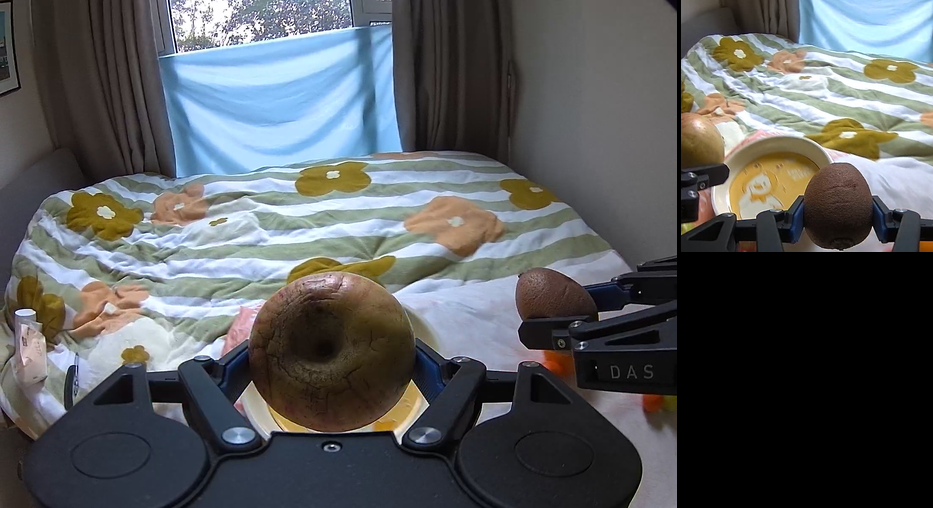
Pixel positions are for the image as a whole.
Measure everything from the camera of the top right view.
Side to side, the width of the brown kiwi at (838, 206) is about 3.9 cm.
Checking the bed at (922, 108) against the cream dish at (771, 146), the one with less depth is the cream dish.
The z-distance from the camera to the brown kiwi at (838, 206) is 11.6 cm.
